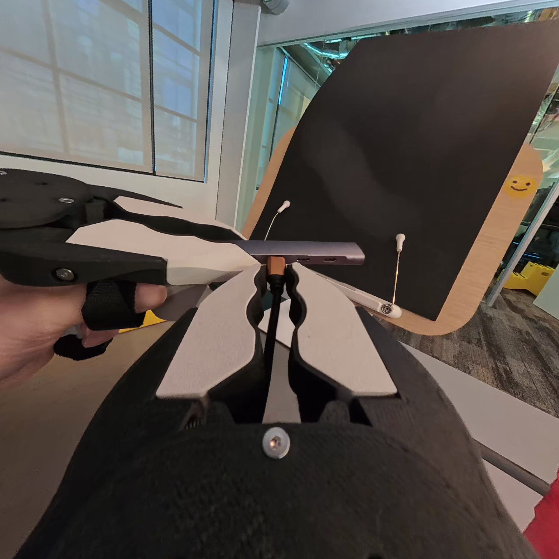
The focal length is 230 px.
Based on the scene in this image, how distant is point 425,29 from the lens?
2450mm

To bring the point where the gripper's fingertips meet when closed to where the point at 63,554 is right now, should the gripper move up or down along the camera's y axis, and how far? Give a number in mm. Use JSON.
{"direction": "down", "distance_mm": 50}

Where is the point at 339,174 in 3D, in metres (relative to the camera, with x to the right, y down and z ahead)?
(0.087, -0.152, 0.341)

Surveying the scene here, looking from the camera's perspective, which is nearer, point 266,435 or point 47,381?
point 266,435

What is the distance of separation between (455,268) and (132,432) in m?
0.311

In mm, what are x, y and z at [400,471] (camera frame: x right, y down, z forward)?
(24, 38, 46)

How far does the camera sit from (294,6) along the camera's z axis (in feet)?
8.123

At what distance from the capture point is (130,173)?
2516mm

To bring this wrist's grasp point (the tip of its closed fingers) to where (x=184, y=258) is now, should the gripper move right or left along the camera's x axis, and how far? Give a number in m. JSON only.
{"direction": "left", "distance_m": 0.046}

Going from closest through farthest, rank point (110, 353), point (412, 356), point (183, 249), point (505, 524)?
1. point (505, 524)
2. point (412, 356)
3. point (183, 249)
4. point (110, 353)

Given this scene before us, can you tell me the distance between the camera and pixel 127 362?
304 mm

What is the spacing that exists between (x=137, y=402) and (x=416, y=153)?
374 mm

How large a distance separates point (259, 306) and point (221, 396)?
47 millimetres

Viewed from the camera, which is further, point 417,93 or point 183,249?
point 417,93

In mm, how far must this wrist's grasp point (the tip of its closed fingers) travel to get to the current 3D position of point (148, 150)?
3245

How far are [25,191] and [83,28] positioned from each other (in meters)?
3.138

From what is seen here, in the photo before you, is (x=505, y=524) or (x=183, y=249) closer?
(x=505, y=524)

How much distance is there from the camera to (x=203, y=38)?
8.809ft

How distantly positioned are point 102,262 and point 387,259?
284 mm

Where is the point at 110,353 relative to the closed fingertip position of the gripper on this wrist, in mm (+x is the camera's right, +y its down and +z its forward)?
(-222, 105, 165)

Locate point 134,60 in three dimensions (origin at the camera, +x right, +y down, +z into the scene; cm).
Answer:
(-140.6, -213.2, 228.2)

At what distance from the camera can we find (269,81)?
3029 millimetres

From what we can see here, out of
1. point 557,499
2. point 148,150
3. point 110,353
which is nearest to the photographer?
point 557,499

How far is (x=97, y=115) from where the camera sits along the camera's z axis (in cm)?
220.8

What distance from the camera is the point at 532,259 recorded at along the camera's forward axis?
14.067 feet

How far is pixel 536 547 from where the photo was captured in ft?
0.551
